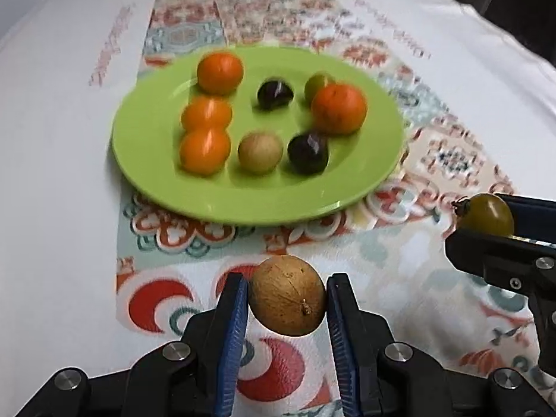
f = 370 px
1. I'm wondering how far the small dark fruit near 308,155 is from the green plate near 147,131. (Unit: cm) Round it.
12
2. depth of the small dark fruit near 308,155
(Unit: cm) Round it.
23
3. Check whether the width of the small dark fruit near 308,155 is under 1 centimeter. (yes/no)
no
